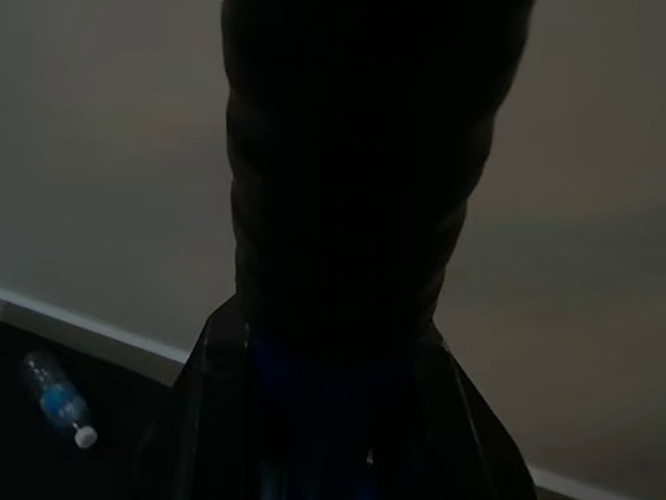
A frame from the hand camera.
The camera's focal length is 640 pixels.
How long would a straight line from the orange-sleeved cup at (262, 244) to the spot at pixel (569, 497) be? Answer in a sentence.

I'd need a view that shows the orange-sleeved cup, and this one doesn't.

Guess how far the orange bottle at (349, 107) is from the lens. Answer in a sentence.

I can't spot any orange bottle.

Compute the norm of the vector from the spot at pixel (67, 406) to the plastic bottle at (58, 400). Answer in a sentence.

It's about 0.7 in.

